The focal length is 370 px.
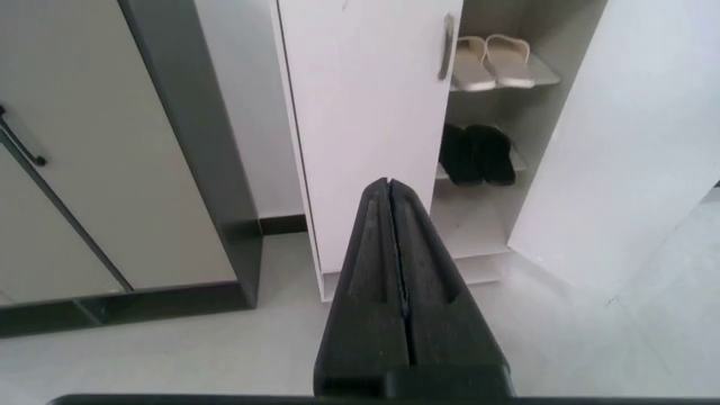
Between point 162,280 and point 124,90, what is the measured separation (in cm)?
50.4

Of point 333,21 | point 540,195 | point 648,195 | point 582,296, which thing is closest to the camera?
point 333,21

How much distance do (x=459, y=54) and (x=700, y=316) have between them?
99.8cm

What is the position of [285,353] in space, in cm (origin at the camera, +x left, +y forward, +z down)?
(18.5, 96.2, 37.7)

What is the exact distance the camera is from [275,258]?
3.817ft

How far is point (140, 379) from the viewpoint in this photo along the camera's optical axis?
92.3 cm

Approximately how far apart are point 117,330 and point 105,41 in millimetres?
819

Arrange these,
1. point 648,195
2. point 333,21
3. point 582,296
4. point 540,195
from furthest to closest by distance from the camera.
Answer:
point 582,296, point 540,195, point 648,195, point 333,21

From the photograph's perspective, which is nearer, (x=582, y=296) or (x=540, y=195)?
(x=540, y=195)

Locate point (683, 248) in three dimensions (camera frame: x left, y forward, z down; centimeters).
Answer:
(-103.5, 116.1, 12.6)

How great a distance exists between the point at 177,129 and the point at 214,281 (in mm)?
441

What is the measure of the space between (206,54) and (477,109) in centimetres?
66.6

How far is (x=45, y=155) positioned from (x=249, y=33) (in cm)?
44.7

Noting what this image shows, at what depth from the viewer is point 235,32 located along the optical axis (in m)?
0.794

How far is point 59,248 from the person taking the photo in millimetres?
784

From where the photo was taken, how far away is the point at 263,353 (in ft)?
3.160

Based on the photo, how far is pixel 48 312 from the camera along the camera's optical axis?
98.3cm

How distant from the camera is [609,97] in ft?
2.051

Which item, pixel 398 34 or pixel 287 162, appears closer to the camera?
pixel 398 34

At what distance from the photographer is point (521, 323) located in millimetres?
1006

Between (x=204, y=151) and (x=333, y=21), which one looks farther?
(x=204, y=151)

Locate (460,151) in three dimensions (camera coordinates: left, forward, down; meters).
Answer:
(-0.246, 0.879, -0.135)

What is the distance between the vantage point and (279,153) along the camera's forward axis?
3.384 ft
